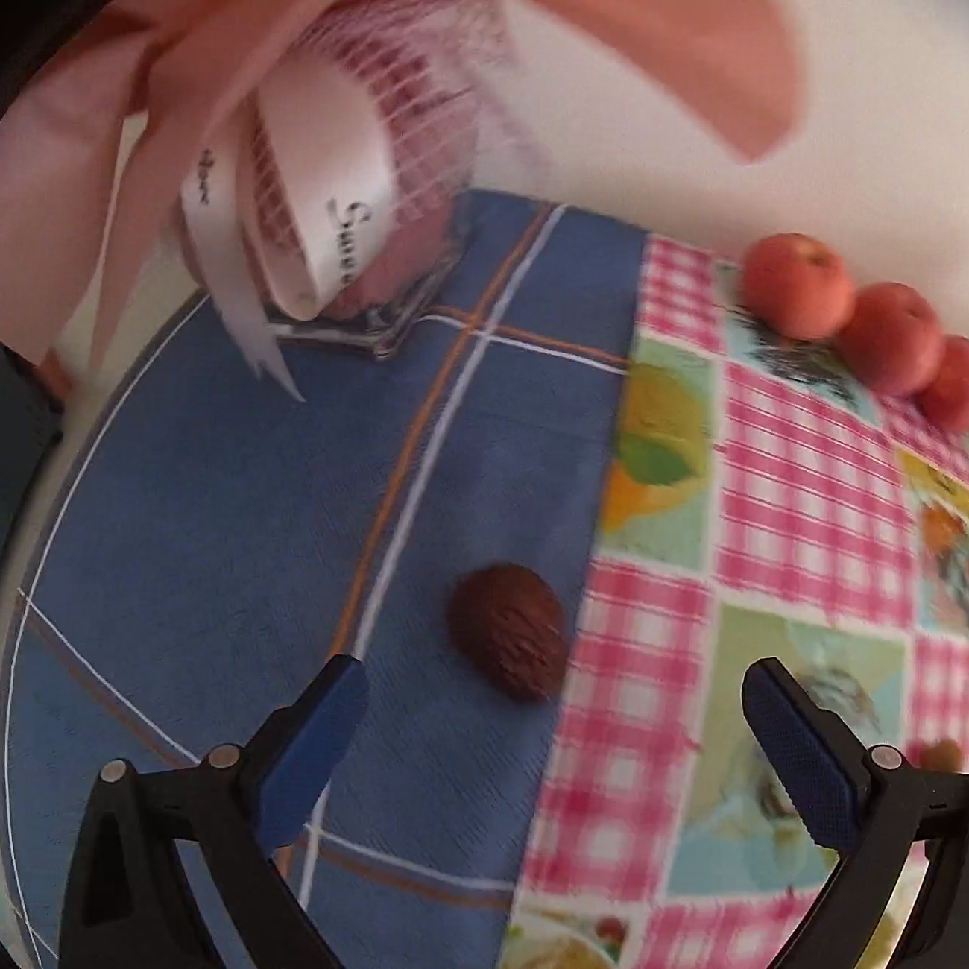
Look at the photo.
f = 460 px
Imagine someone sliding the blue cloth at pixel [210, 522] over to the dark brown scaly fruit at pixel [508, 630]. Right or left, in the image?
right
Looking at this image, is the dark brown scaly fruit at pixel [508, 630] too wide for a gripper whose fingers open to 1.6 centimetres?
yes
